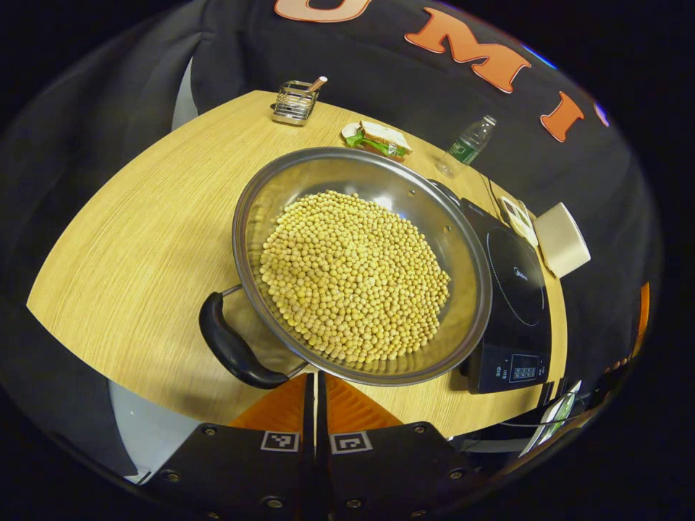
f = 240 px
Calculate the distance from point x=402, y=241 to point x=449, y=244. Measure in meters.

about 0.064 m

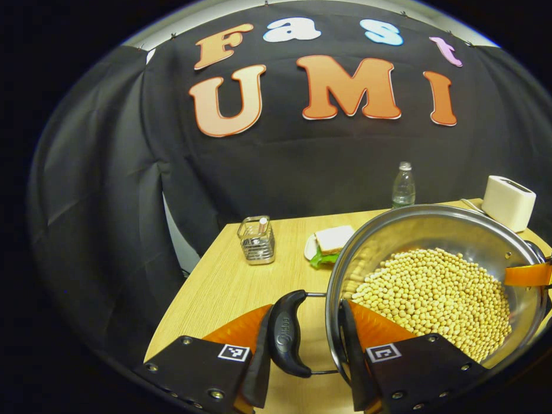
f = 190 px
Calculate the distance from point x=430, y=226 to point x=226, y=333. Measure in meters.

about 0.242 m

